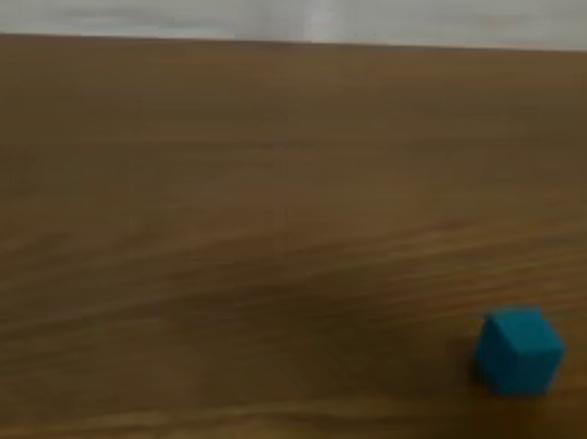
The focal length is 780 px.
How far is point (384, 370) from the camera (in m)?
0.355
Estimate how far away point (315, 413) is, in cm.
32.7
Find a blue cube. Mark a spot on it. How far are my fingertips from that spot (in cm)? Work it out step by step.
Where the fingertips would meet: pixel (221, 425), depth ≈ 9.7 cm
Blue cube: pixel (518, 351), depth ≈ 34.2 cm
Ahead = object depth − fingertip depth = 34.2 − 9.7 = 24.5 cm
Right of the fingertips ≈ 13.2 cm
Down from the fingertips ≈ 5.8 cm
Straight-line distance = √(ahead² + right² + down²) = √(24.5² + 13.2² + 5.8²) = 28.4 cm
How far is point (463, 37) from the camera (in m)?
0.720
